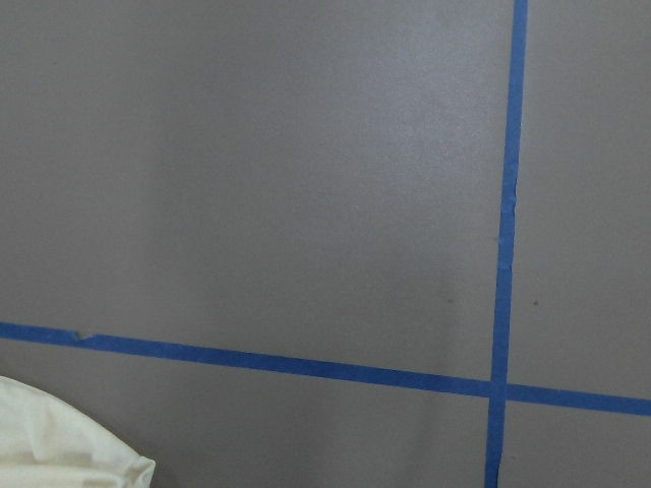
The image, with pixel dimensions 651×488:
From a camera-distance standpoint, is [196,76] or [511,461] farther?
[196,76]

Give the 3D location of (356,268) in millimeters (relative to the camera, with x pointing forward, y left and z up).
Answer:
(305, -19, -17)

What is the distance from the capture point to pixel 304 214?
1.023 feet

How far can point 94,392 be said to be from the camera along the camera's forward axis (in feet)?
0.96

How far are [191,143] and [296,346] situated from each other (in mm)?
153

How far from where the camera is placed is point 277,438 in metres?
0.29

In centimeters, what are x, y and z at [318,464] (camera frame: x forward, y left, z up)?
(28.5, 0.5, -13.4)

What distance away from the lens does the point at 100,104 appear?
1.070ft

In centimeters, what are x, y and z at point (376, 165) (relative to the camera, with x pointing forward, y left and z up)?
(31.8, -3.4, 5.2)

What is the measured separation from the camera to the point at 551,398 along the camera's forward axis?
0.29 meters

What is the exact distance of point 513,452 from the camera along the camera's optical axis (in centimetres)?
28.5

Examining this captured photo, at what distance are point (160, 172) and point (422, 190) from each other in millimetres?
177

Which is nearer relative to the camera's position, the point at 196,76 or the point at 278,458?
the point at 278,458

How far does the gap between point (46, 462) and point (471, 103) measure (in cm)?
35.6

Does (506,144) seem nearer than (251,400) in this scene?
No

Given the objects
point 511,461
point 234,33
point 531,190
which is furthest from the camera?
point 234,33

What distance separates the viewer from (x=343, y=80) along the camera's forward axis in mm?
329

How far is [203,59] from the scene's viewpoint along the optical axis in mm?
331

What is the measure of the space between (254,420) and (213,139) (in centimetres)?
18.5

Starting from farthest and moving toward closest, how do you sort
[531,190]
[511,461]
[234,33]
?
[234,33] → [531,190] → [511,461]

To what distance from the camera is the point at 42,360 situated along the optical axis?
0.972 ft

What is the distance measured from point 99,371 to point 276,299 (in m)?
0.12

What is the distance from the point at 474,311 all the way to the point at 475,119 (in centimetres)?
13.1
